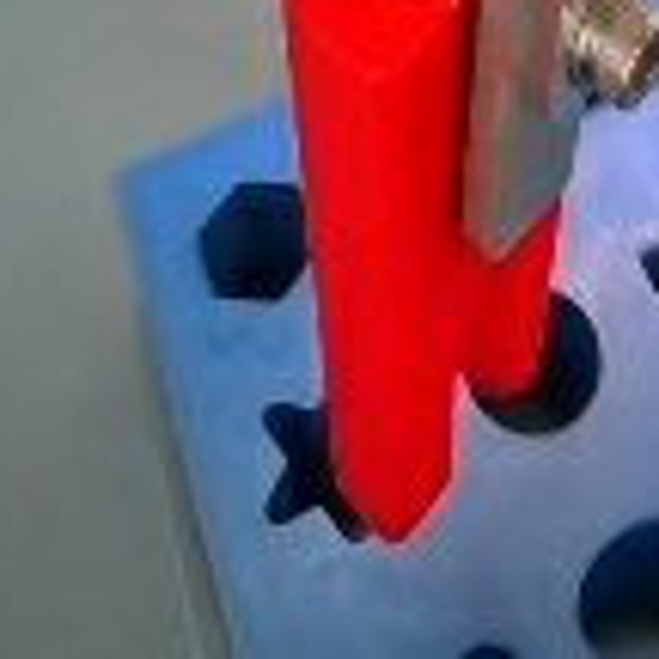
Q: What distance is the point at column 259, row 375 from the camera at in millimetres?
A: 301 millimeters
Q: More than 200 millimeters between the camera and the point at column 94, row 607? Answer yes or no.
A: Yes
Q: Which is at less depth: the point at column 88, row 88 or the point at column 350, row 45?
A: The point at column 350, row 45
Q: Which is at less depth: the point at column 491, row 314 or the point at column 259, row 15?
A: The point at column 491, row 314
